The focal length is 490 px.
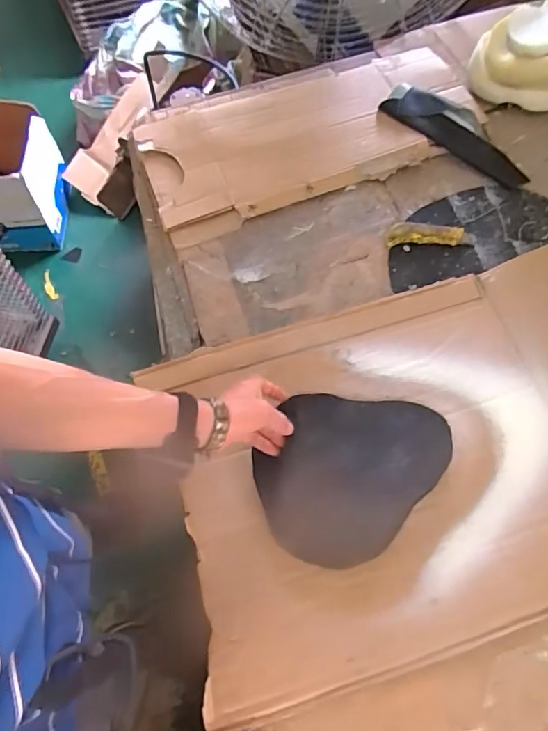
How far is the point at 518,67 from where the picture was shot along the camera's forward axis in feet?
2.762

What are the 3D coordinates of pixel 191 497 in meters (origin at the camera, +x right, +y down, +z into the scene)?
(-0.113, 0.181, 0.668)

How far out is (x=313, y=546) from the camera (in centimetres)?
63.7

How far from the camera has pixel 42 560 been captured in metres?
0.454

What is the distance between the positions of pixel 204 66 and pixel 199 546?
58.39 inches

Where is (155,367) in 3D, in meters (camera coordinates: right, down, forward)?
(-0.178, 0.004, 0.733)

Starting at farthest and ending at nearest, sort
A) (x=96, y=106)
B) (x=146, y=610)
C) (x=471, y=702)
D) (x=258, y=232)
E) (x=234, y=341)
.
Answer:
1. (x=96, y=106)
2. (x=146, y=610)
3. (x=258, y=232)
4. (x=234, y=341)
5. (x=471, y=702)

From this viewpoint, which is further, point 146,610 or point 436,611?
point 146,610

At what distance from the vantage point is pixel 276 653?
587 mm

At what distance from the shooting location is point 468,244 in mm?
812

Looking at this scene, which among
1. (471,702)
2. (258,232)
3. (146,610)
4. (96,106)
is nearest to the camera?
(471,702)

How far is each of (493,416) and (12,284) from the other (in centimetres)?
123.7

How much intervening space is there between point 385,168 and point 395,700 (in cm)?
79.1

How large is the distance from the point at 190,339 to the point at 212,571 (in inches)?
13.57

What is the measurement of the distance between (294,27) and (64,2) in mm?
1585

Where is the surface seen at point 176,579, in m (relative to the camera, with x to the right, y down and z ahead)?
(-0.265, 0.580, 1.323)

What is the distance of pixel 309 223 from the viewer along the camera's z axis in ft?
2.719

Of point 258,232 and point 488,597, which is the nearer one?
point 488,597

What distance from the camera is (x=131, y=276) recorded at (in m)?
1.705

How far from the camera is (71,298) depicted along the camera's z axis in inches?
68.25

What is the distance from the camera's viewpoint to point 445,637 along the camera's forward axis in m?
0.586

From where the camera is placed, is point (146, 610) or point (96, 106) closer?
point (146, 610)

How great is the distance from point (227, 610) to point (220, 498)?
0.453 feet
